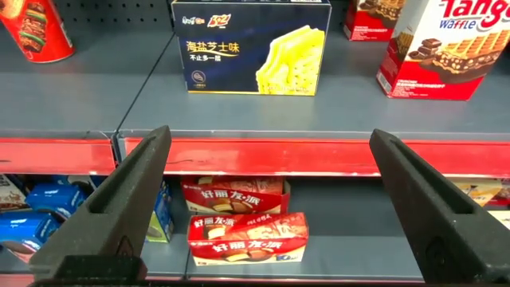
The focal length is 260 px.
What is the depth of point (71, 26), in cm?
49.3
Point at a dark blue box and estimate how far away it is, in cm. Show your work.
Pixel: (251, 46)
Opposite edges: (179, 48), (323, 48)
Span in pixels = 323 - 179 = 144 px
Real span ≈ 16.2 cm
Distance from the camera = focal length × real span / span in pixels = 260 × 16.2 / 144 = 29.2 cm
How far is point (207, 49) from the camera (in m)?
0.296
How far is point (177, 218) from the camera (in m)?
0.615
